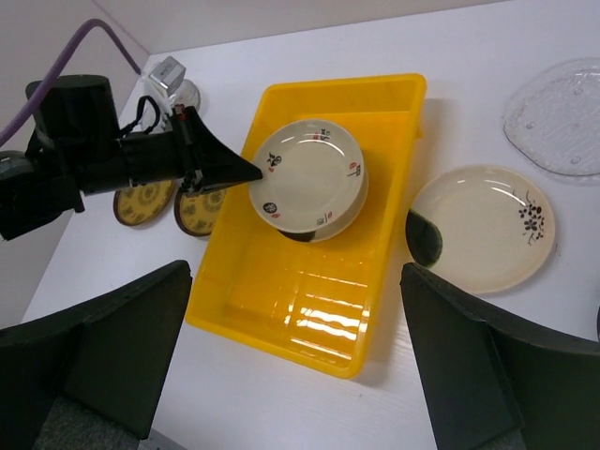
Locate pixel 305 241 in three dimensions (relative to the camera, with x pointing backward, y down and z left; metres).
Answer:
(-0.475, 0.025, 0.004)

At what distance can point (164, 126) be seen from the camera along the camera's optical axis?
436mm

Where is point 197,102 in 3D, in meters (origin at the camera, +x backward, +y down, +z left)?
(-0.716, -0.234, 0.217)

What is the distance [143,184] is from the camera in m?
0.42

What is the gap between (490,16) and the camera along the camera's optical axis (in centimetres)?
51.7

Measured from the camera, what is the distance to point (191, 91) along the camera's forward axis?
2.408ft

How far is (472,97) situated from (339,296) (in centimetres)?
31.4

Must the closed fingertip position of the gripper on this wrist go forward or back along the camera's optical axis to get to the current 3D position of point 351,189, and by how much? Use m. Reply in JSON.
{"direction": "forward", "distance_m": 0.289}

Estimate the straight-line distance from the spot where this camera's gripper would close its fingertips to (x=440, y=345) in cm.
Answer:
6.4

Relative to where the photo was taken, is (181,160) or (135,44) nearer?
(181,160)

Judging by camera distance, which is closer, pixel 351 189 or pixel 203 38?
pixel 351 189

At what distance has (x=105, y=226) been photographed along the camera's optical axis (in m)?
0.71

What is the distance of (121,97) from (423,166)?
0.73 meters

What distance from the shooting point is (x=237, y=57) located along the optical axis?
2.402 feet

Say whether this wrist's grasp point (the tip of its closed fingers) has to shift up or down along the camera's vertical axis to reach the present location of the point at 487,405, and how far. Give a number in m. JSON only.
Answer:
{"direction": "down", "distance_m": 0.020}

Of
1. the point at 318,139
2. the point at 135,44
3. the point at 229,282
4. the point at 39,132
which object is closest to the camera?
the point at 39,132

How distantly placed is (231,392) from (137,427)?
403 mm

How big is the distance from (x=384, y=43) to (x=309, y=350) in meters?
0.47

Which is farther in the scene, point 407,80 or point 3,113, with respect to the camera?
point 3,113

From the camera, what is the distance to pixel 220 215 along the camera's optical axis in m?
0.51

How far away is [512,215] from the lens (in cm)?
40.8

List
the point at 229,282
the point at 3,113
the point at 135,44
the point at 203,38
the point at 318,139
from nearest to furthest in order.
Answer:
the point at 318,139 → the point at 229,282 → the point at 3,113 → the point at 203,38 → the point at 135,44

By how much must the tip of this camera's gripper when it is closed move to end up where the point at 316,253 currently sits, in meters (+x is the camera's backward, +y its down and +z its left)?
(-0.342, 0.023, -0.017)

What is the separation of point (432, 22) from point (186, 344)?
1.991 ft

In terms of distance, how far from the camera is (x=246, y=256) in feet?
1.76

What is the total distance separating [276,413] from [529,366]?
0.43m

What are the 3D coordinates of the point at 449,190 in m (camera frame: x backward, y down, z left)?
(-0.447, -0.038, -0.172)
